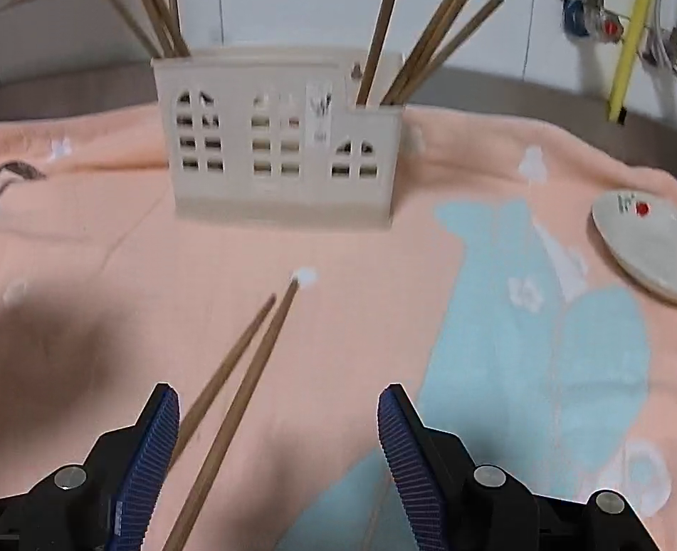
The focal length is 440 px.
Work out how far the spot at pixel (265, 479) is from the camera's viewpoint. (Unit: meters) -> 0.195 meters
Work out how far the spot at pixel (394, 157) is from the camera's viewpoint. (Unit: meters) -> 0.338 meters
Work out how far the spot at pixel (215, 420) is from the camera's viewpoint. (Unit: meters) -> 0.218 meters
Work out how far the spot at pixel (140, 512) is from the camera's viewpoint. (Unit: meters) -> 0.073 meters
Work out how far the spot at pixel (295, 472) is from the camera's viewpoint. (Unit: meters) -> 0.200 meters
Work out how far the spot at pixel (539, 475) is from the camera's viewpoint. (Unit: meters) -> 0.202 meters
